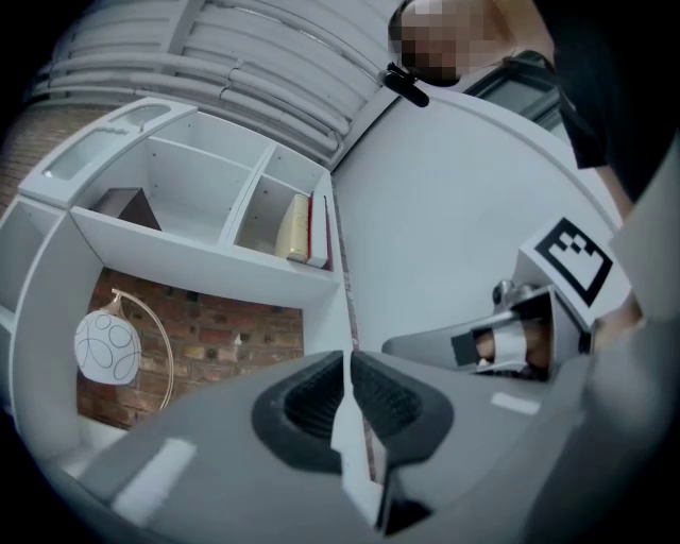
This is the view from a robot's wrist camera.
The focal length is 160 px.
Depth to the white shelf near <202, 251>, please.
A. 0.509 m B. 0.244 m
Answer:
B.
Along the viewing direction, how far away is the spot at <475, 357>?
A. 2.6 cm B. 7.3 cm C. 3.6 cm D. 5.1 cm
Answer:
B.
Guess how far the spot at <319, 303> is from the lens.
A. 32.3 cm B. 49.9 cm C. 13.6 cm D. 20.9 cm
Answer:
B.
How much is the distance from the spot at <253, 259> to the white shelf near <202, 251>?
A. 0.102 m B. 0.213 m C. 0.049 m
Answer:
A.
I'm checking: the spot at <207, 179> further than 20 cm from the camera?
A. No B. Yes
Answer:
B.
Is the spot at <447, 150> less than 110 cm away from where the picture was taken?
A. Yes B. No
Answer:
A.
